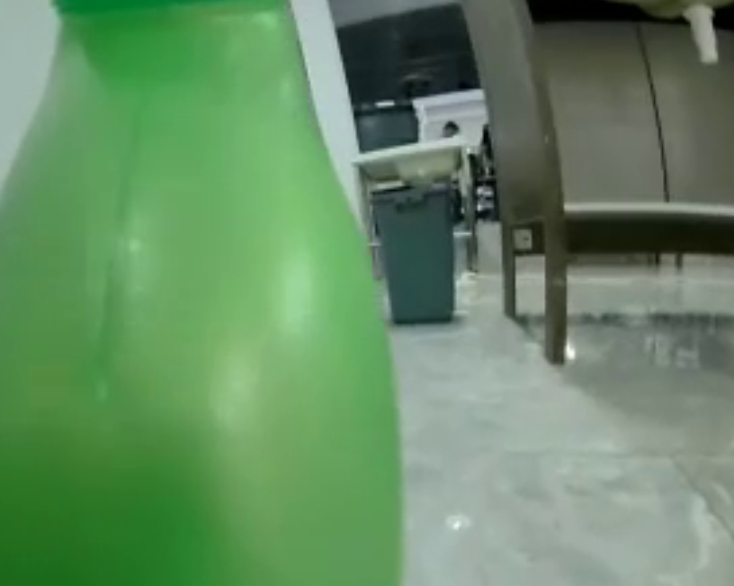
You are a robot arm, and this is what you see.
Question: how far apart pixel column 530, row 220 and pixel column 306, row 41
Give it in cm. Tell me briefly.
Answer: 291.6 cm

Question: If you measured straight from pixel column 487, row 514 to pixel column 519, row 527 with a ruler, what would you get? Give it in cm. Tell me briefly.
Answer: Roughly 2.4 cm.

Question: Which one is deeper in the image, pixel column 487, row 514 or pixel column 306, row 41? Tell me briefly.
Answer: Pixel column 306, row 41 is further away.

